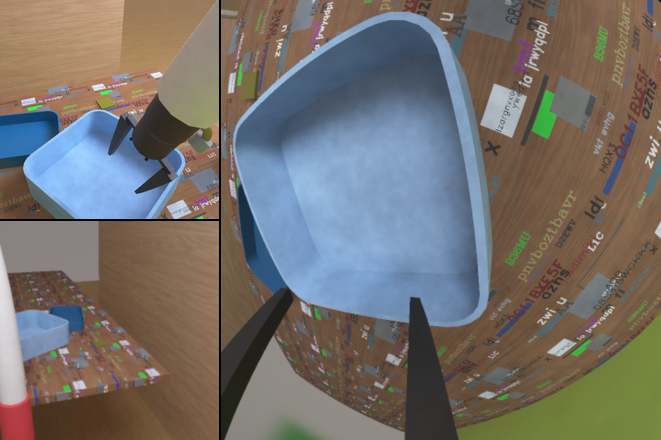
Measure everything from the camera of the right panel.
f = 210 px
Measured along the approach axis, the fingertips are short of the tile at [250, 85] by 226 mm.
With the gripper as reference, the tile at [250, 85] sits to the left.
